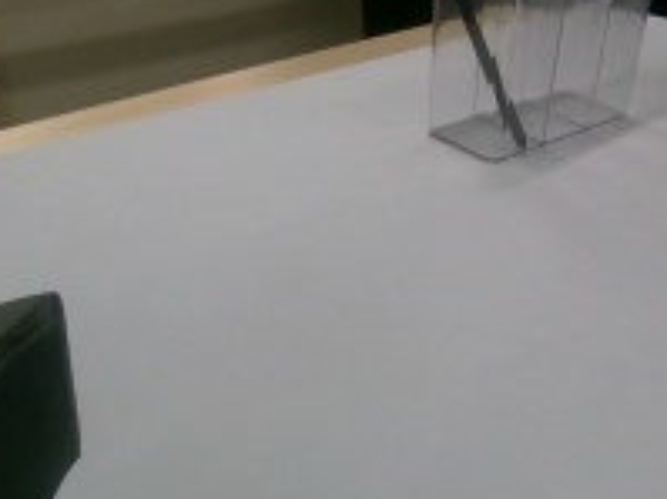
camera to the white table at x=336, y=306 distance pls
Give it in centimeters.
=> The camera is separated from the white table at x=336, y=306 by 29.9 cm.
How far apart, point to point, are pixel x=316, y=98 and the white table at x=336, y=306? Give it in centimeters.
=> Going straight from pixel x=316, y=98 to the white table at x=336, y=306 covers 24.3 cm.
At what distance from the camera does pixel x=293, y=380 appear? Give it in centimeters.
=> The range from the camera to pixel x=293, y=380 is 26.3 cm.
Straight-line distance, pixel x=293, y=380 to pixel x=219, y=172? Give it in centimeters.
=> The actual distance between pixel x=293, y=380 and pixel x=219, y=172 is close to 17.9 cm.
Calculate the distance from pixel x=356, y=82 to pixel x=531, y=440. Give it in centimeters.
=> A string stretched from pixel x=356, y=82 to pixel x=531, y=440 would measure 35.2 cm.
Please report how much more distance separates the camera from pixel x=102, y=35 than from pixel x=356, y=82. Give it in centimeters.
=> Taking pixel x=356, y=82 as the reference, pixel x=102, y=35 is farther away by 97.9 cm.
